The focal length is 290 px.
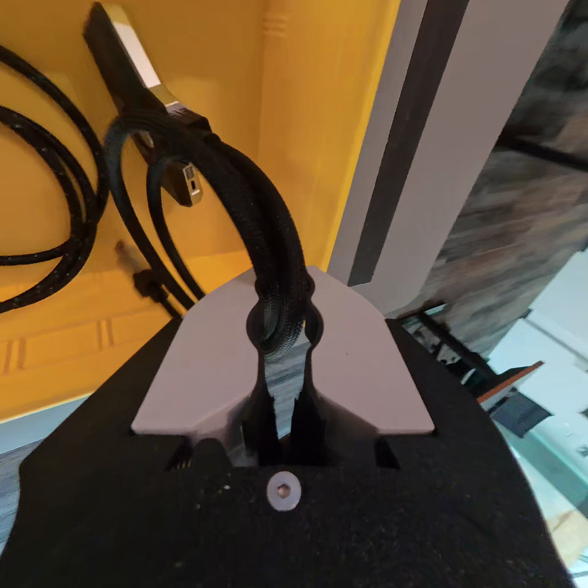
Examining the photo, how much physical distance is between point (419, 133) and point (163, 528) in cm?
36.4

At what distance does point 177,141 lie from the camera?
0.348 ft

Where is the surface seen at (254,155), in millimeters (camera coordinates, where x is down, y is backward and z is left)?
(-112, -231, 33)

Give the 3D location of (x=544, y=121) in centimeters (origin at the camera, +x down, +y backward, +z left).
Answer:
(-95.2, -160.3, -136.3)

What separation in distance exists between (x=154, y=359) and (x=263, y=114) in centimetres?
20.1

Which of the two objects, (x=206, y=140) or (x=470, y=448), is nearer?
(x=470, y=448)

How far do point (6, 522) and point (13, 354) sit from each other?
217.2 cm

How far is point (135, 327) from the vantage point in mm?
203

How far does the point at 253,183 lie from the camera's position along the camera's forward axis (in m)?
0.105

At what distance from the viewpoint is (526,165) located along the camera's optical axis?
5.892 ft

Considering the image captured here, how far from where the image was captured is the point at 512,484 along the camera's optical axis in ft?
0.186

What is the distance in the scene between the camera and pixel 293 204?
0.211 meters

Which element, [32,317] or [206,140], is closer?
[206,140]

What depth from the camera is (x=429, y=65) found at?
26.1 cm

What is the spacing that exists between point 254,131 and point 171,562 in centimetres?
24.1

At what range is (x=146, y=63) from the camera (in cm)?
13.5

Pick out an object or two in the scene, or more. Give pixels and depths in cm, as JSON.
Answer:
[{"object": "slim black-and-silver switch", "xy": [121, 53], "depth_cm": 13.2}, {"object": "glossy yellow plastic bin", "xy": [299, 91], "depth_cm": 17.5}]

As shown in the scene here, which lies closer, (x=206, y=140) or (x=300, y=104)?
(x=206, y=140)
